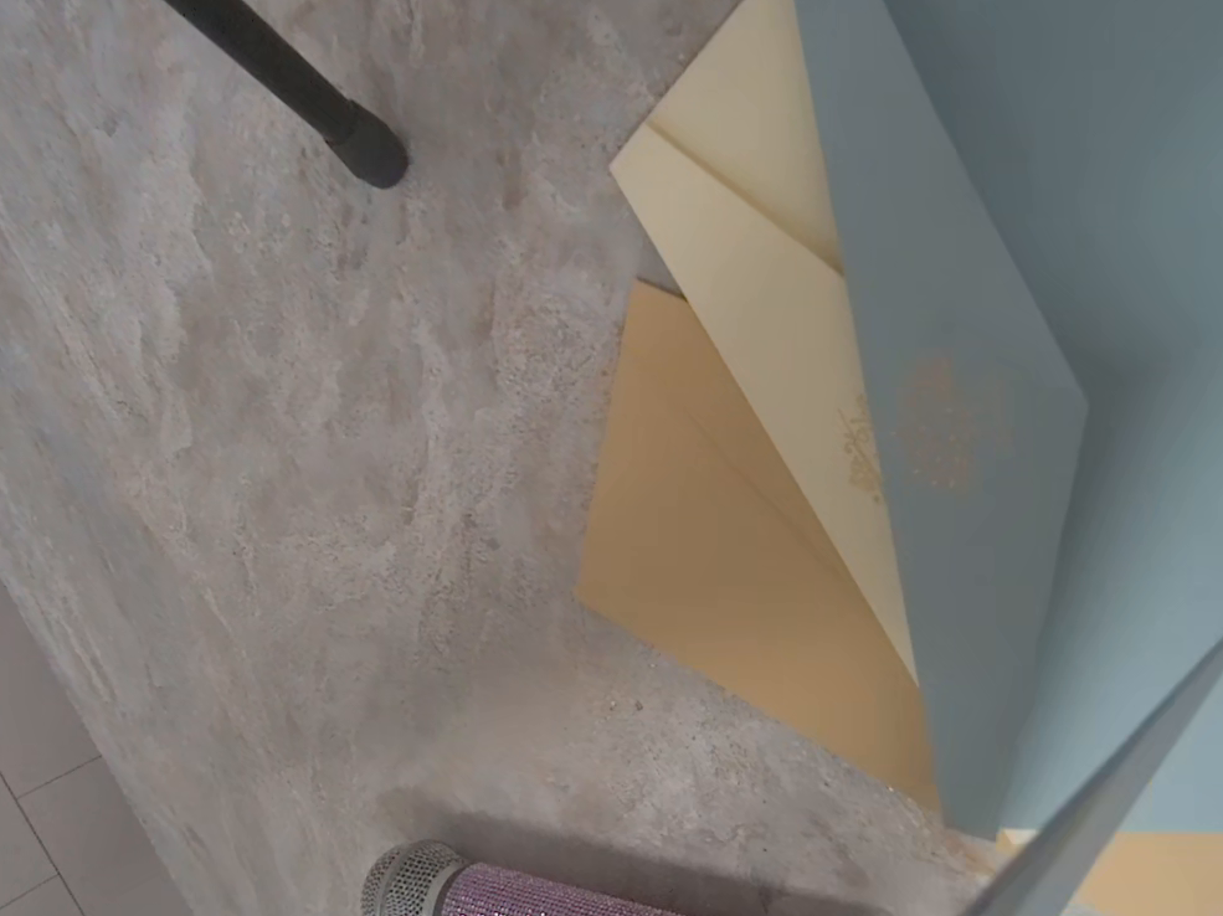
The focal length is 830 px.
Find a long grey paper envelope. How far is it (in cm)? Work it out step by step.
Position in the image: (979, 408)
Edges: (865, 378), (1055, 344)
Size in the image = sqrt((1055 - 865)^2 + (378 - 344)^2) = 193 px
Physical size ≈ 4.8 cm
Depth = focal length * physical size / size in the image = 830 * 4.8 / 193 = 20.6 cm
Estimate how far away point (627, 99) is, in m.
0.239
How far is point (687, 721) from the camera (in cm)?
31.2
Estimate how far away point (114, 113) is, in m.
0.360
